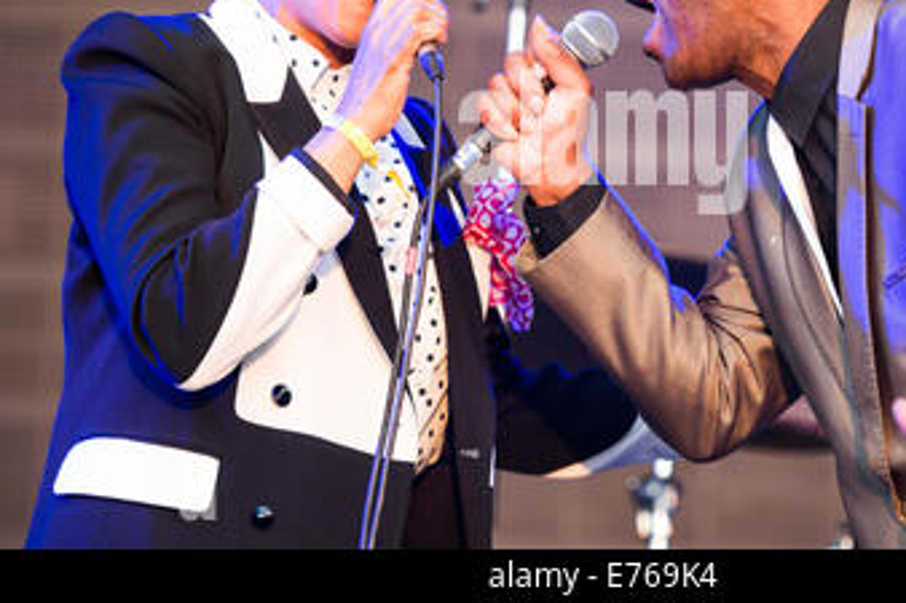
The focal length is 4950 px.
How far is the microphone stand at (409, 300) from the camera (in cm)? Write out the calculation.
Edge pixels: (433, 51), (375, 545)
Actual size ~ 38.7 cm
Size in pixels = sqrt((433 - 375)**2 + (545 - 51)**2) = 497 px
Depth = focal length * actual size / size in pixels = 4950 * 38.7 / 497 = 385.4 cm
